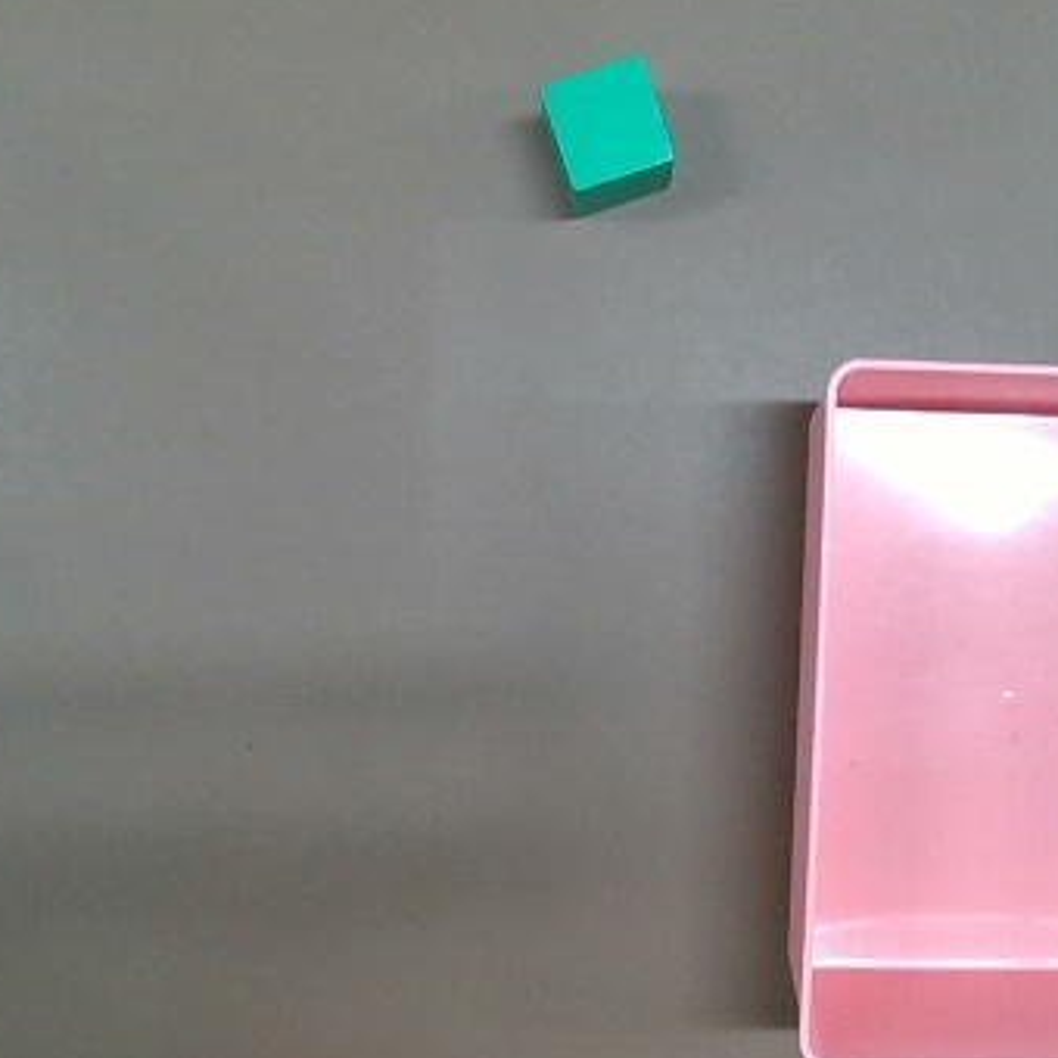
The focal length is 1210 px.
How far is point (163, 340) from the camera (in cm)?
59.4
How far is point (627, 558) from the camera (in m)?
0.617
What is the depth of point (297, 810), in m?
0.632
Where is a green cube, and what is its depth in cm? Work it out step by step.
Location: (605, 119)
Edges: (558, 150), (659, 119)
Span in the image = sqrt((659 - 558)**2 + (150 - 119)**2) = 106 px
Physical span ~ 4.8 cm
Distance from the camera = focal length * physical span / span in the image = 1210 * 4.8 / 106 = 54.8 cm
